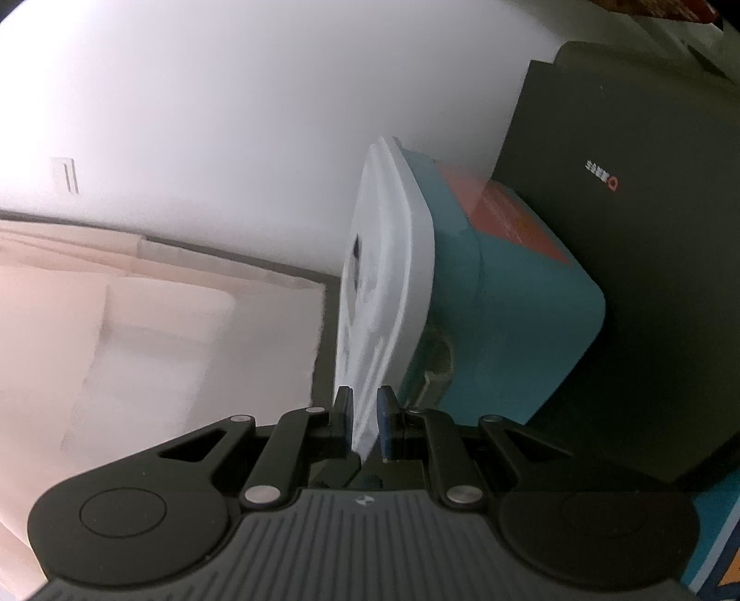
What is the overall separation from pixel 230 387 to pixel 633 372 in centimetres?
42.3

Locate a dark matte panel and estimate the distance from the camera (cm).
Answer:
(624, 230), 17.9 cm

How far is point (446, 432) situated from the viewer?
3.25 inches

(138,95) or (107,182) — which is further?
(107,182)

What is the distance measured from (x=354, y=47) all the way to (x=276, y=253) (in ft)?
1.209

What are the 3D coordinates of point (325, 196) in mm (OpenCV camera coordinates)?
(-63, -181, 508)

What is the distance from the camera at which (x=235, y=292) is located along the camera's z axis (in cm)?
53.6

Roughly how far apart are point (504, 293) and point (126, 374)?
47.2 centimetres

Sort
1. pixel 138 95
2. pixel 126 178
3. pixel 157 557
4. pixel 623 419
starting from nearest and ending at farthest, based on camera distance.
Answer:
1. pixel 157 557
2. pixel 623 419
3. pixel 138 95
4. pixel 126 178

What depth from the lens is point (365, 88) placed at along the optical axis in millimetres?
383

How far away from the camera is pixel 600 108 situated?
0.647 ft

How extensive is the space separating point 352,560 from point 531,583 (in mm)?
27

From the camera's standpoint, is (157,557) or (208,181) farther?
(208,181)

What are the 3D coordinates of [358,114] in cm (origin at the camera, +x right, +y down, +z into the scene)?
(-1.1, -27.0, 41.1)

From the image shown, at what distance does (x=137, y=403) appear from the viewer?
0.365 metres

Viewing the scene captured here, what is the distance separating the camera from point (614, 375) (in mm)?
172

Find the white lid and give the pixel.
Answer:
(383, 287)

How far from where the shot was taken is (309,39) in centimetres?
33.0

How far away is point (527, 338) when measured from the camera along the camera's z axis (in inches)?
7.56

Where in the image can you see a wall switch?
[64,174]
